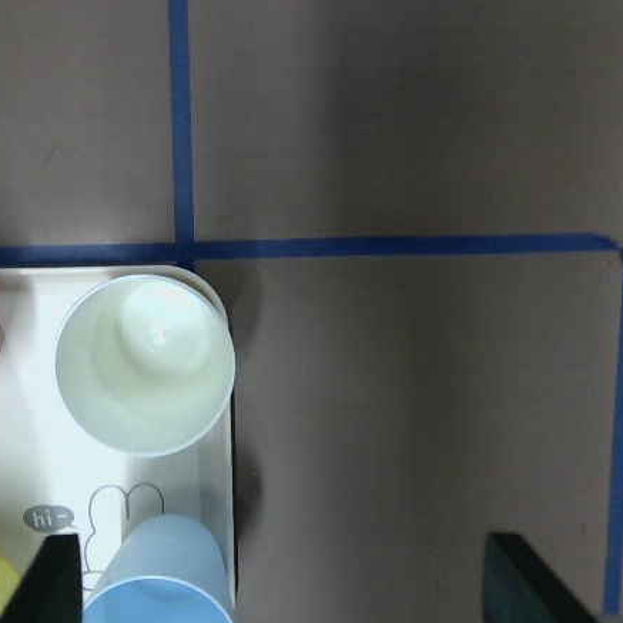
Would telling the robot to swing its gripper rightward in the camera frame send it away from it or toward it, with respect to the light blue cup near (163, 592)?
away from it
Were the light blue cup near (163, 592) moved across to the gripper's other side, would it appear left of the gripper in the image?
no
